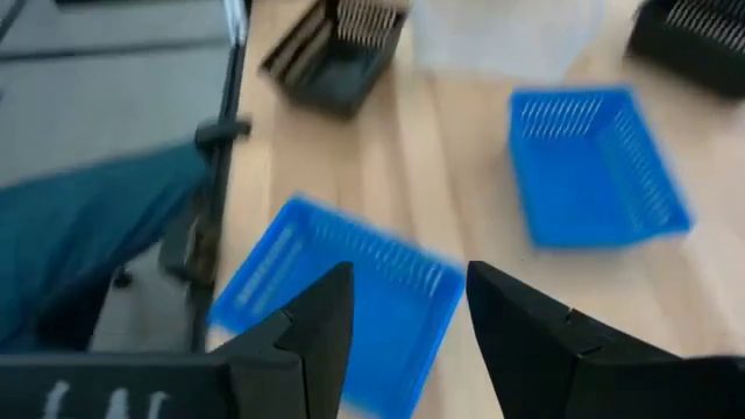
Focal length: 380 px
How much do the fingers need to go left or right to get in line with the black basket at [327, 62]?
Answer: left: 7.0cm
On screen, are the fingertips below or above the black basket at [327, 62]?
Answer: below
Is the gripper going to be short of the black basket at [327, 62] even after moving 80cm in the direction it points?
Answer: nope
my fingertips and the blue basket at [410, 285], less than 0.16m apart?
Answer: nope
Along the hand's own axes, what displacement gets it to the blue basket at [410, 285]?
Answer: right: 1.9cm / down: 11.5cm / forward: 18.0cm
